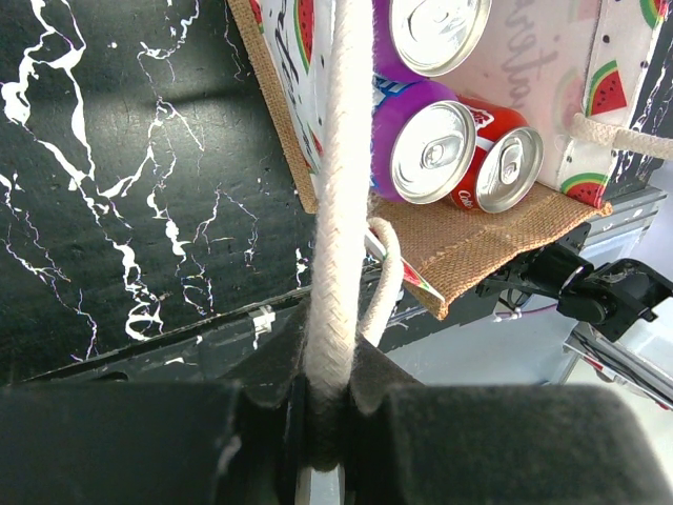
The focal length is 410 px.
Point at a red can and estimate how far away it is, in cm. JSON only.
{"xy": [503, 173], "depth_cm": 24.4}
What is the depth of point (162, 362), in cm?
34.6
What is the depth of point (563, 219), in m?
0.242
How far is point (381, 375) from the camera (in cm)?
8.1
